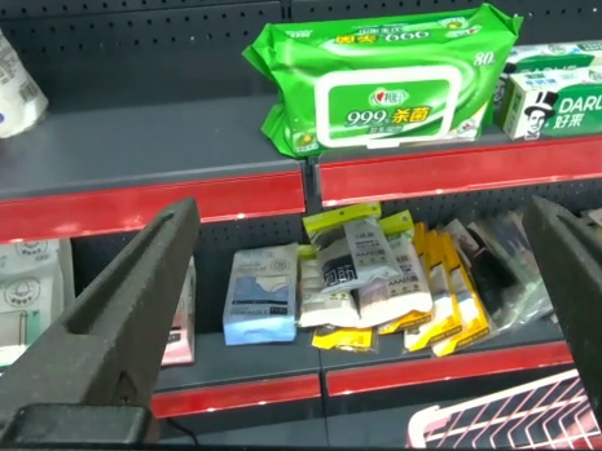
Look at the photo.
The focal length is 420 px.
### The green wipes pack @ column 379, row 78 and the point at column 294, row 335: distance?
53.7 cm

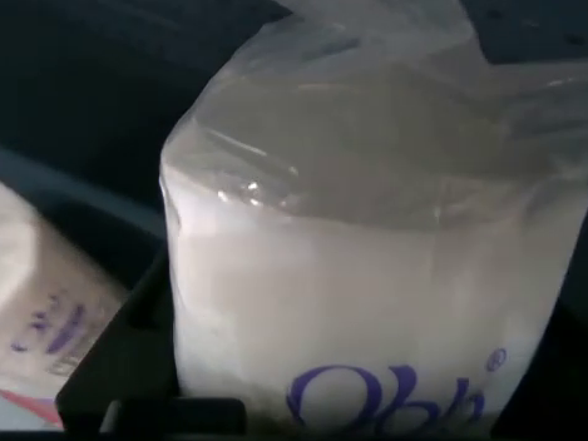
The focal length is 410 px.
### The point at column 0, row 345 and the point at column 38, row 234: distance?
4.2 cm

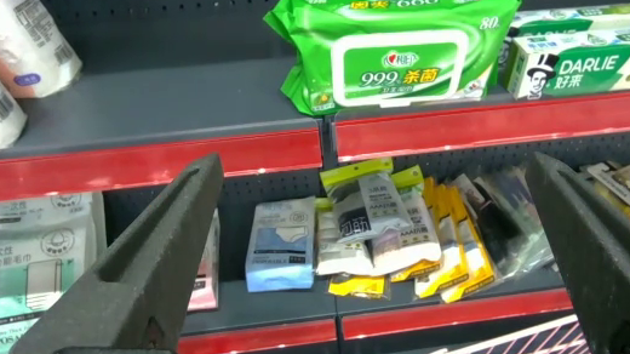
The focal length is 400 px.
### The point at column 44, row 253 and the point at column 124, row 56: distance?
41.9 cm

